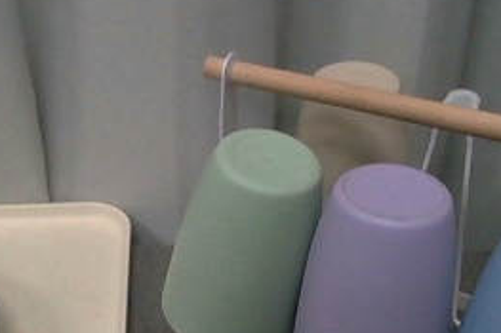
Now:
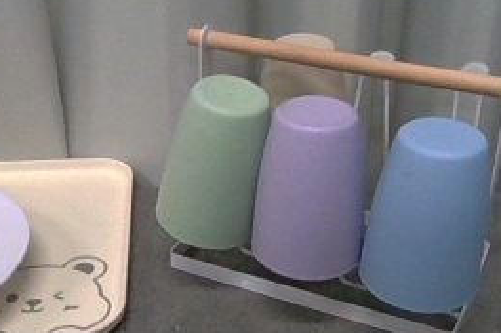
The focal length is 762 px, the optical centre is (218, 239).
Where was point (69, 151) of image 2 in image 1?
[51, 193]
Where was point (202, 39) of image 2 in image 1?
[225, 71]
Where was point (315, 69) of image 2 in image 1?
[379, 118]
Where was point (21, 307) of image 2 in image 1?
out of view
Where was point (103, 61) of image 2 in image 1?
[93, 87]
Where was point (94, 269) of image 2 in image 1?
out of view
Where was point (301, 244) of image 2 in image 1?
out of view
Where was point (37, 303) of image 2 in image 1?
out of view
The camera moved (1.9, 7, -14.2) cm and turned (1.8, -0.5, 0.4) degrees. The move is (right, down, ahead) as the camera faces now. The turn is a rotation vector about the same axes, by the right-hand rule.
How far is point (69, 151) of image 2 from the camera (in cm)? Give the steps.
In image 1: (51, 193)
Lens distortion: small
Corrected for the turn = (51, 193) rotated by (-1.8, 0.5, -0.4) degrees = (58, 218)
Disparity in y = 218 - 151 = 67 px
Pixels from centre = 218 - 239 = -21 px
Depth = (focal length * move down - pixels from centre * move ahead) / disparity = (762 * 7 - (-21) * (-14.2)) / 67 = (5334 - 298.2) / 67 = 5035.8 / 67 = 75.2 cm
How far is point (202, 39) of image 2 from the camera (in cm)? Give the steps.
In image 1: (225, 71)
Lens distortion: small
Corrected for the turn = (225, 71) rotated by (-1.8, 0.5, -0.4) degrees = (231, 96)
Disparity in y = 96 - 39 = 57 px
Pixels from centre = 96 - 239 = -143 px
Depth = (focal length * move down - pixels from centre * move ahead) / disparity = (762 * 7 - (-143) * (-14.2)) / 57 = (5334 - 2030.6) / 57 = 3303.4 / 57 = 58.0 cm
